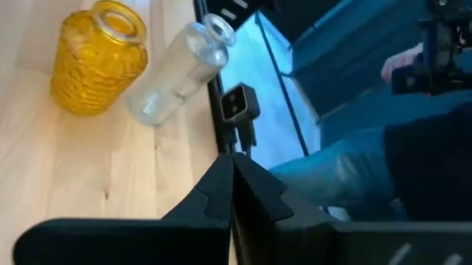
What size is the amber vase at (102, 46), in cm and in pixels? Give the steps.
True span ≈ 10.5 cm
Opposite edges: (90, 114), (112, 0)
Span in pixels = √((112 − 90)² + (114 − 0)²) = 116 px
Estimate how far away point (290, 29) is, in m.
3.054
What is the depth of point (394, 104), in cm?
200.8
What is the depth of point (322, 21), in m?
2.875
